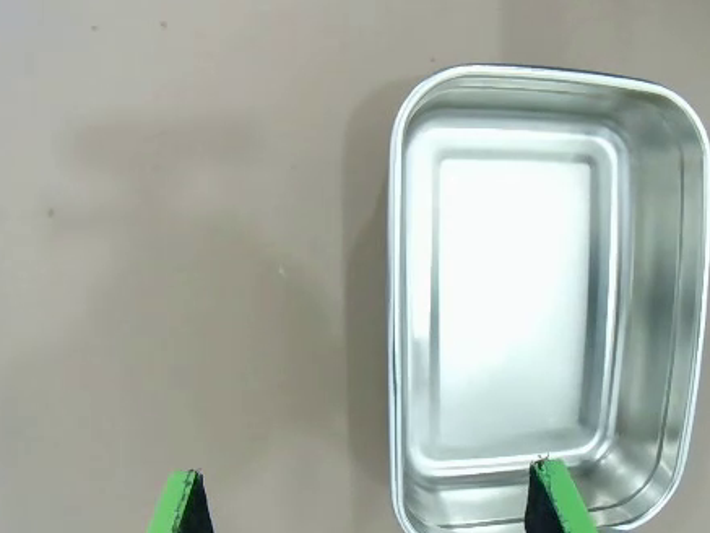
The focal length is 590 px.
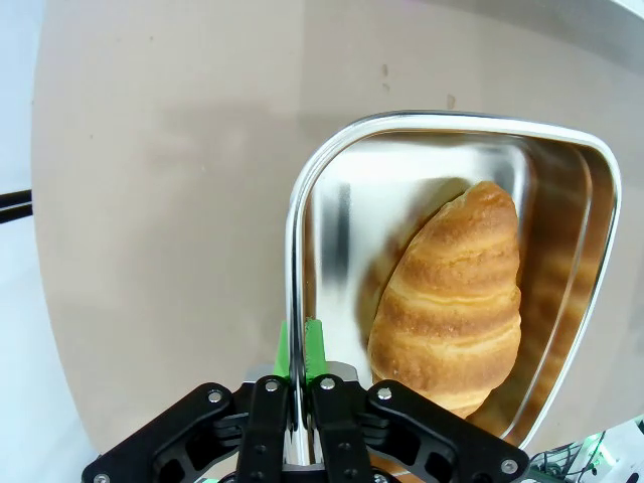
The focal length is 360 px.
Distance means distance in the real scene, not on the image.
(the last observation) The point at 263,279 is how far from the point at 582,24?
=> 38.9 centimetres
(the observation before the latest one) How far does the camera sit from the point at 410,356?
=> 25.5 centimetres
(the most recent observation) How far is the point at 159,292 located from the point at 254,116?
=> 16.7 centimetres
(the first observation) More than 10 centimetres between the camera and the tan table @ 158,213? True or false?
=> true
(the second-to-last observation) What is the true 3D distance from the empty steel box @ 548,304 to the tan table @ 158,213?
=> 17.7 centimetres
